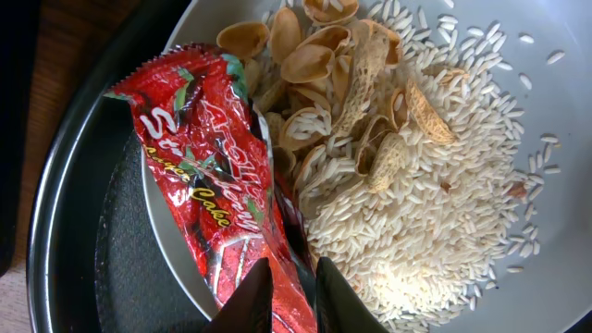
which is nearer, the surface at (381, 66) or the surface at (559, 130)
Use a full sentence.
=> Depth-wise, of the surface at (381, 66) and the surface at (559, 130), the nearer is the surface at (381, 66).
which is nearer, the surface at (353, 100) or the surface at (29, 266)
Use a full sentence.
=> Depth-wise, of the surface at (353, 100) and the surface at (29, 266), the nearer is the surface at (353, 100).
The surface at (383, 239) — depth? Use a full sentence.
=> In this image, the depth of the surface at (383, 239) is roughly 0.113 meters.
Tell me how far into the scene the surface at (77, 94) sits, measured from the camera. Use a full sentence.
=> Looking through the camera, the surface at (77, 94) is about 0.105 meters away.
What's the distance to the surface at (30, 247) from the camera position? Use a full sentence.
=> The picture puts the surface at (30, 247) at a depth of 0.120 meters.
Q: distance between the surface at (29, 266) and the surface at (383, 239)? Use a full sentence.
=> Between the surface at (29, 266) and the surface at (383, 239), the distance is 0.143 meters.
